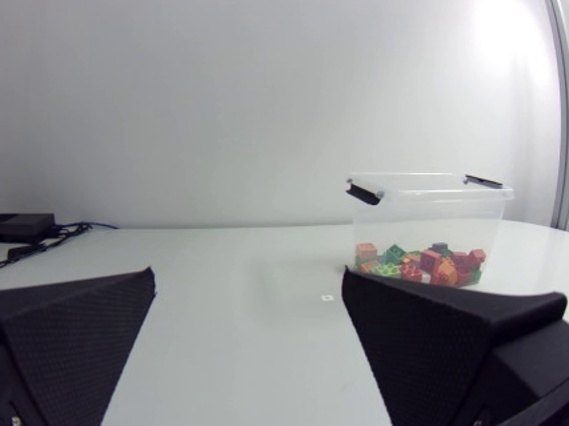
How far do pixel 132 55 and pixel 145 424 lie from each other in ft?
2.627

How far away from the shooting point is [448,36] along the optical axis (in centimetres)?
75.7

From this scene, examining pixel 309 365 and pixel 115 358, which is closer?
pixel 115 358

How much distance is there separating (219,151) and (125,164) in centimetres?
25.9

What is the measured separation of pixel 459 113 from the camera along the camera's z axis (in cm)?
83.2

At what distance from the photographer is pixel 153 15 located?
619 mm

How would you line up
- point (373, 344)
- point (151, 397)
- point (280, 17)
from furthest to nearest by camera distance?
point (280, 17)
point (151, 397)
point (373, 344)

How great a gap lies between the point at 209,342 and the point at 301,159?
560mm

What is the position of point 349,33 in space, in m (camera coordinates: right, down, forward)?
(0.195, -0.488, 0.717)

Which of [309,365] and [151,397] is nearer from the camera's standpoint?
[151,397]

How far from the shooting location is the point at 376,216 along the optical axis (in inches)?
16.80

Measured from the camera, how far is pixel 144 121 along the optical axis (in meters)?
0.699

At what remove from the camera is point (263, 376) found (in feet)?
0.967

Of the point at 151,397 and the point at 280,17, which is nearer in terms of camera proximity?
the point at 151,397

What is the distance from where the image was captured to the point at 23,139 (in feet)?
2.084

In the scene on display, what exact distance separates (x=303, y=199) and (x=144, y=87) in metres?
0.523

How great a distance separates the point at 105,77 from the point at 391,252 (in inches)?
30.93

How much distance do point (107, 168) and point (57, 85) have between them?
0.981 feet

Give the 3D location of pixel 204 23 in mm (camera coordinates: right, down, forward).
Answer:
(-195, -493, 651)

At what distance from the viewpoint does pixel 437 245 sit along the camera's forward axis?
16.72 inches

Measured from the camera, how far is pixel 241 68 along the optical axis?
703 mm

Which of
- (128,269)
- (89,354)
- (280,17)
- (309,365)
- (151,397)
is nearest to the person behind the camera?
(89,354)

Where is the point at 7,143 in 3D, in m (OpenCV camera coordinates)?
(-0.853, -0.212, 0.624)
